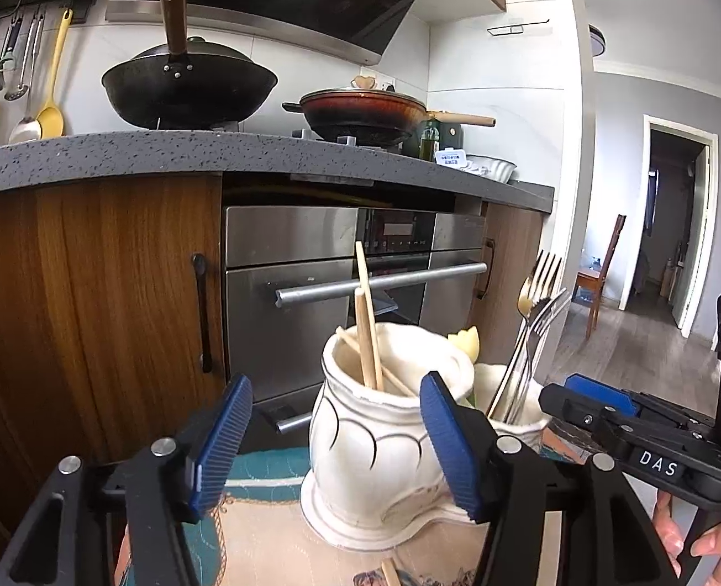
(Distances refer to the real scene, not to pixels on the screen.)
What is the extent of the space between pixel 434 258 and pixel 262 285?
0.358 meters

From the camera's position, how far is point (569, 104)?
0.842 metres

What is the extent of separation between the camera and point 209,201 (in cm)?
34.6

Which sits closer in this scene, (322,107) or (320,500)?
(320,500)

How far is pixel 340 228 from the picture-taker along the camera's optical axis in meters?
0.483

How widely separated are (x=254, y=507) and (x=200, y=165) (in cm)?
32.1

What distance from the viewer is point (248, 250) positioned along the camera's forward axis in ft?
1.305

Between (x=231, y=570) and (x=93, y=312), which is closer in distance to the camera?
(x=231, y=570)

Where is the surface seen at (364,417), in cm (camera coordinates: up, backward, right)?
(-6.1, -15.9, 0.3)

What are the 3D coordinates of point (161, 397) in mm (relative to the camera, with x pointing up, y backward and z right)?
(-134, -367, -252)

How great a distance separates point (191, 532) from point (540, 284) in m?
0.337

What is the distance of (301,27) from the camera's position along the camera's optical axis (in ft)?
2.559

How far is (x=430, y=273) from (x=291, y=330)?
10.26 inches

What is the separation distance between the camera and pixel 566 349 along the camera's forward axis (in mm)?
1806

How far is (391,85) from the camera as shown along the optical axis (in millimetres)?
1123

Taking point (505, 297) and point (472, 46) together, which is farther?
point (472, 46)

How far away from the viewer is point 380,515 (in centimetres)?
17.2

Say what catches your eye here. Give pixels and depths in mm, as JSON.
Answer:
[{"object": "chopstick jar", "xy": [376, 443], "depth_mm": 158}, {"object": "printed mat", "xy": [282, 570], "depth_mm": 173}]
